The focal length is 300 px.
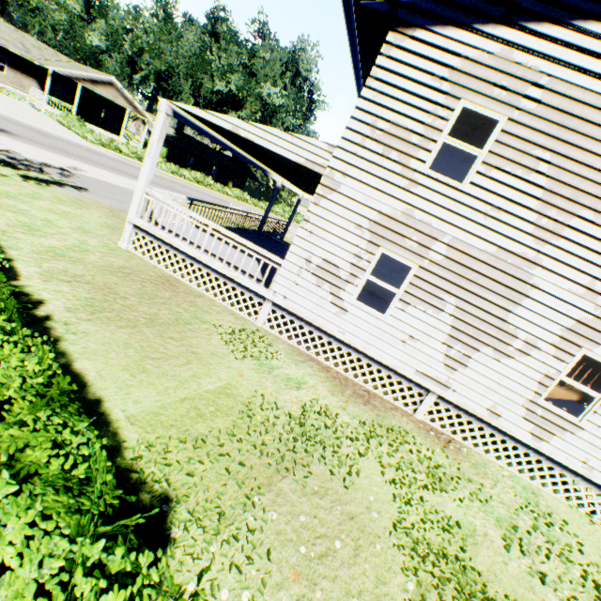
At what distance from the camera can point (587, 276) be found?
6.50m

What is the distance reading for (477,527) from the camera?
17.4 ft

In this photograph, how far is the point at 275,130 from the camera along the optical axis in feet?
25.0

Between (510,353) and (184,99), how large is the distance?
46710 mm

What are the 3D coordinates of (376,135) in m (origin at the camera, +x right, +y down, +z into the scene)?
(1.78, -3.88, 7.07)

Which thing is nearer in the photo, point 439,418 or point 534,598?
point 534,598

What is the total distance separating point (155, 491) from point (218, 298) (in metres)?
6.05

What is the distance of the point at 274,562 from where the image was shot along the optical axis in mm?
3352

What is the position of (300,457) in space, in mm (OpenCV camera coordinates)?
(-8, 2562, 4895)

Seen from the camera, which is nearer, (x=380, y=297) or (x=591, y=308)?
(x=591, y=308)

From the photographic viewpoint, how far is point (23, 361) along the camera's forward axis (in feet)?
7.61

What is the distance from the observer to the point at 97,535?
1.60 meters

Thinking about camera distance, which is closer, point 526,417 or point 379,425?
point 379,425

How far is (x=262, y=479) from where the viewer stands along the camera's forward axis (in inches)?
166

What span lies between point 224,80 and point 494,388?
40970mm

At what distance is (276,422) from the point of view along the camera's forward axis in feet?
17.7

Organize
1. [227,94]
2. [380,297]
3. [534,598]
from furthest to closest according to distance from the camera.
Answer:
[227,94], [380,297], [534,598]

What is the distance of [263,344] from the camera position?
785 centimetres

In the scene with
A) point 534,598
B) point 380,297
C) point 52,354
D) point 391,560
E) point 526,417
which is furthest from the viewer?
point 380,297

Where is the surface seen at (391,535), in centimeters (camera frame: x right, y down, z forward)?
(131, 340, 434)

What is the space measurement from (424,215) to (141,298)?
702 cm

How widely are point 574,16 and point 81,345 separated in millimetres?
10923

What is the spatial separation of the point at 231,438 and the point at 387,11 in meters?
9.14
